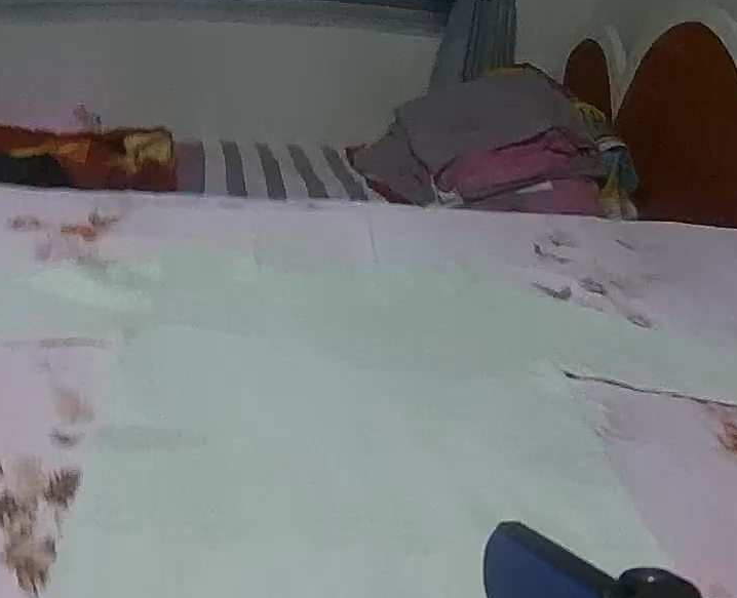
### Pick the farther one: the pale white knit sweater at <309, 450> or point <116, 126>. Answer in a sentence.
From the camera's viewpoint, the farther of the pale white knit sweater at <309, 450> and point <116, 126> is point <116, 126>.

### Given point <318, 467> and point <514, 30>, return the one closer to the camera. Answer in a sentence.
When point <318, 467> and point <514, 30> are compared by distance to the camera, the closer is point <318, 467>.

### Tell me if point <184, 36> is beyond 3 m from the camera. (yes/no)
no

